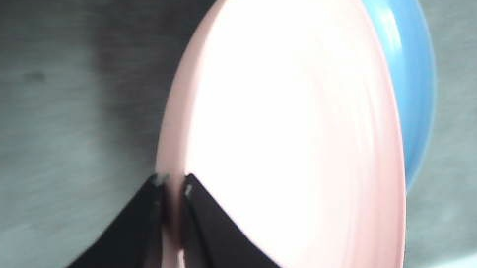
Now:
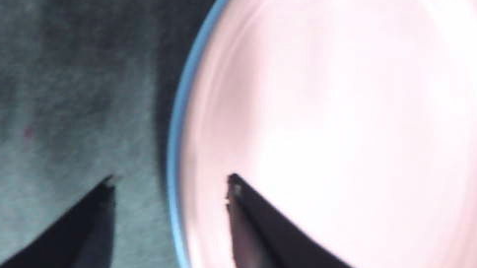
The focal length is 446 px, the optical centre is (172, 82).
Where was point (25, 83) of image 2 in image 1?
[120, 57]
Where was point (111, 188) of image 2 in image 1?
on the gripper
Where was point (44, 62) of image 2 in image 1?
[130, 44]
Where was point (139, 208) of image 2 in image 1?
hidden
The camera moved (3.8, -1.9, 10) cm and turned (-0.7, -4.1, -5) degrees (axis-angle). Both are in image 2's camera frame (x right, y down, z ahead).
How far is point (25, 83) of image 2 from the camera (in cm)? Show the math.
Match in image 1: (120, 57)
Lens distortion: small
Without the rotation = (120, 57) rotated by (0.7, 4.1, 5) degrees = (155, 49)
Parallax in x = 155 - 25 = 130 px
Pixels from centre = 155 - 172 = -17 px
Depth = (focal length * move right - pixels from centre * move ahead) / parallax = (446 * 3.8 - (-17) * 10) / 130 = (1694.8 - (-170)) / 130 = 1864.8 / 130 = 14.3 cm
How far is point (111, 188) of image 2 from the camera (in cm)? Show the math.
Match in image 1: it moves with the camera, so can't triangulate
Depth ≈ 11.4 cm
